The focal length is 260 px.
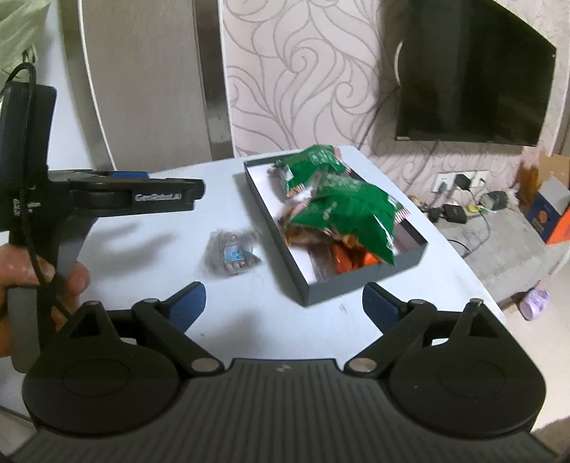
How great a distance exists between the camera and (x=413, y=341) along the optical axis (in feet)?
0.215

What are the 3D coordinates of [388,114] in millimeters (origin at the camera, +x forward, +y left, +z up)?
(687, -304, 340)

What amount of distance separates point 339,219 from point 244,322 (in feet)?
0.480

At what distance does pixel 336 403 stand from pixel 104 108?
69.5 cm

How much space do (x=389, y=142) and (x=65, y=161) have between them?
0.980m

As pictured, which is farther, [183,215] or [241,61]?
[241,61]

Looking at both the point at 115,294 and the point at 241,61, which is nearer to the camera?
the point at 115,294

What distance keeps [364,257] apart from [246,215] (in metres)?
0.195

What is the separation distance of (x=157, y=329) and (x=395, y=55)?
0.719m

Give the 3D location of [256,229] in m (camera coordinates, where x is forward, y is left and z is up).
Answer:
(0.384, 0.041, 0.004)

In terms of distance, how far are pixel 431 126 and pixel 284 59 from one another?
454mm

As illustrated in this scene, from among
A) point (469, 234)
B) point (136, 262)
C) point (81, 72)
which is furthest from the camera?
point (469, 234)

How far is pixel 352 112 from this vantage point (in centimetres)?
67.0

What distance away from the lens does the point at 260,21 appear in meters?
0.476

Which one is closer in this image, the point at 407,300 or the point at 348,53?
the point at 407,300

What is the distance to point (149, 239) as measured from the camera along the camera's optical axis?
0.370 metres

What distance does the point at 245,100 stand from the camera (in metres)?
0.602

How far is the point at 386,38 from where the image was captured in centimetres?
53.9

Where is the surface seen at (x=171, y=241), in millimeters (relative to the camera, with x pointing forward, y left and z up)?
(366, 165, -15)

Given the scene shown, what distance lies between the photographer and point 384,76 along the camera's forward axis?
0.612 meters

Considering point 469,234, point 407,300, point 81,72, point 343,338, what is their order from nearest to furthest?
point 343,338, point 407,300, point 81,72, point 469,234

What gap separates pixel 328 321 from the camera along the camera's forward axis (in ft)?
0.874

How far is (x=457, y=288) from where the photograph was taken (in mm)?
279
